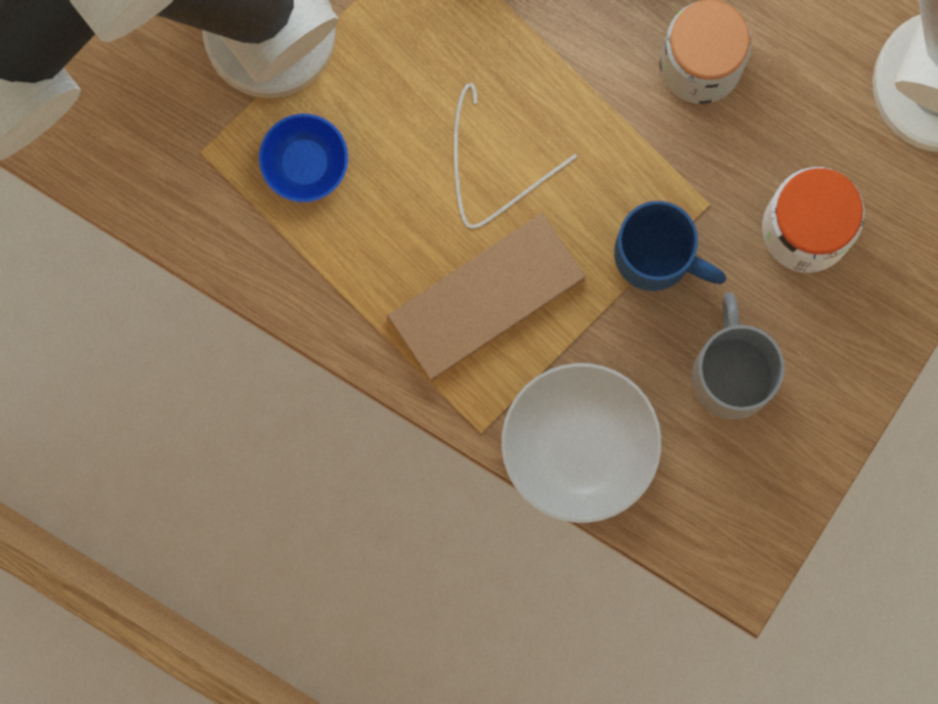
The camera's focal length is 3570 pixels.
Q: How long would a straight line from the mug near [660, 247] to pixel [298, 181] be in m? No need to be exact.
A: 0.4 meters.
Q: Which one is less deep in the scene, pixel [498, 483] or the mug near [660, 247]?
A: The mug near [660, 247].
Q: What's the distance from my viewpoint to the jar near [704, 51] in m? No need to be exact.
A: 3.3 meters.
Q: Checking: how far is pixel [620, 331] from my camera right now in m? No need to be exact.
A: 3.4 meters.
